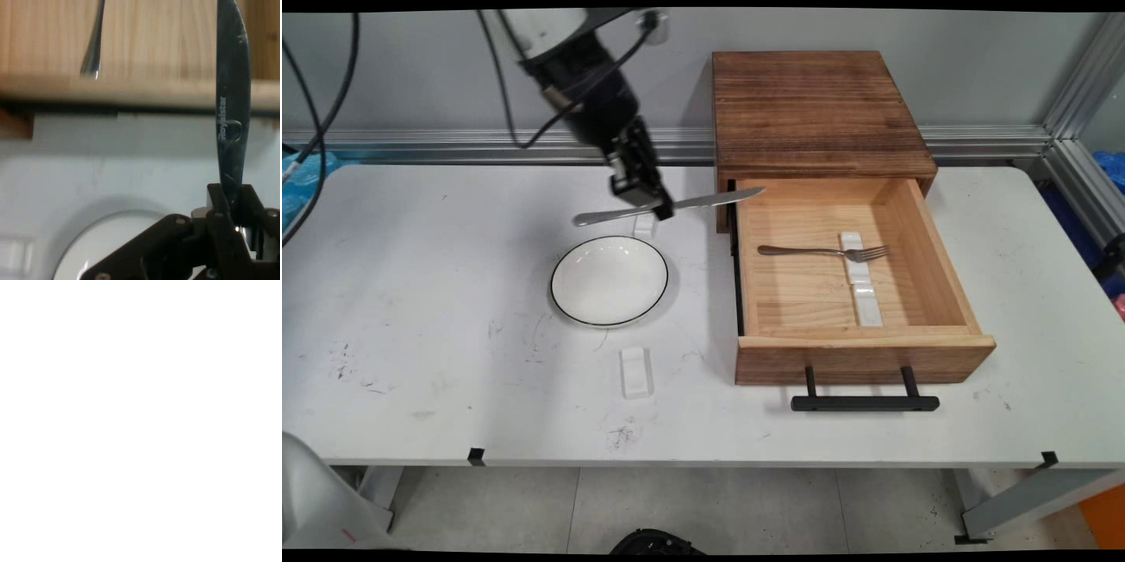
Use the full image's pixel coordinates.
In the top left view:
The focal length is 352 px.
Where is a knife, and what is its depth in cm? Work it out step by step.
Location: (232, 99)
Opposite edges: (216, 103), (250, 103)
Size in the image = 250 - 216 = 34 px
Actual size ≈ 1.6 cm
Depth = focal length · actual size / size in the image = 352 · 1.6 / 34 = 16.6 cm
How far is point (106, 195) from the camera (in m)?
0.411
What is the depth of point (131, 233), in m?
0.401
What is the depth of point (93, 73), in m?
0.428
